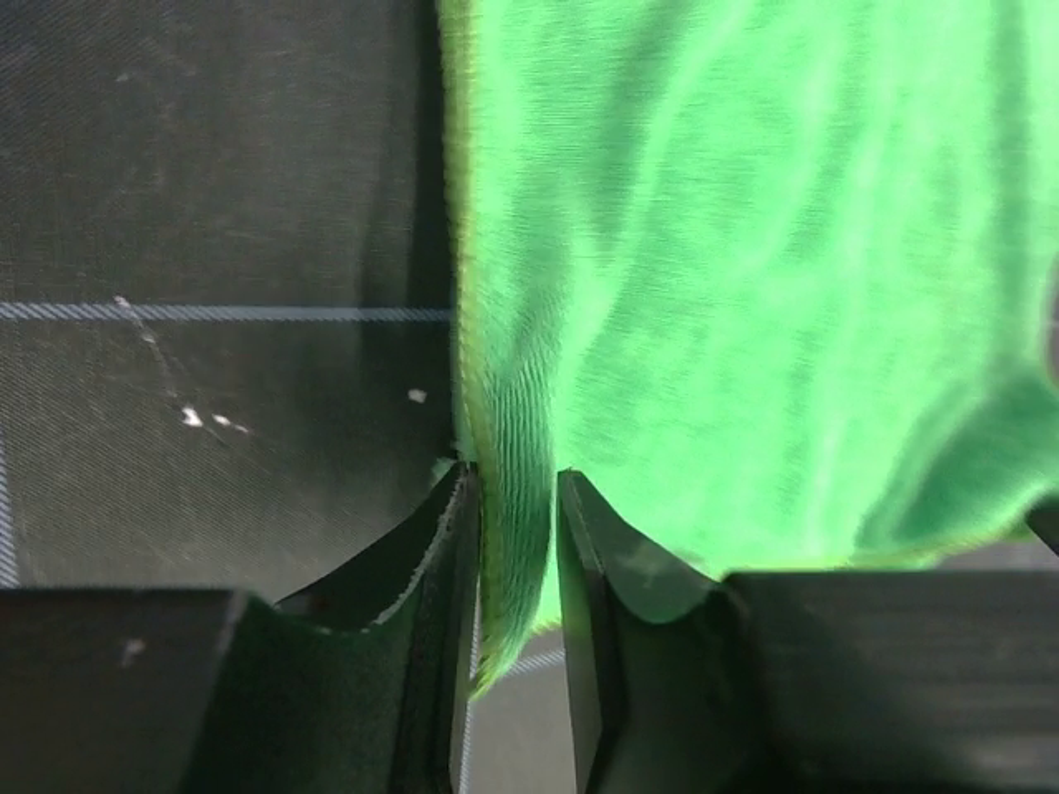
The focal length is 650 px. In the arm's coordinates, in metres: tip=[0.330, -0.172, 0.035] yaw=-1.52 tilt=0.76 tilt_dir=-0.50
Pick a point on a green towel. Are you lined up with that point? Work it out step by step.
Green towel: pixel (758, 224)
Where the gripper would land if lowered vertically: (516, 480)
Error right in the picture ≈ 0.082 m
Error up in the picture ≈ 0.059 m
Picture right, in the arm's axes = (cos(yaw), sin(yaw)) = (cos(-1.52), sin(-1.52)) = (0.051, -0.999)
Picture up, in the arm's axes = (-sin(yaw), cos(yaw)) = (0.999, 0.051)
Move = error right × picture right + error up × picture up = 0.082 × (0.051, -0.999) + 0.059 × (0.999, 0.051) = (0.063, -0.079) m
New position = tip + move = (0.330, -0.172) + (0.063, -0.079) = (0.393, -0.251) m
Length of the move = √(0.063² + (-0.079)²) = 0.101 m
Lined up (within 0.02 m)? 0.101 ≥ 0.02, so no
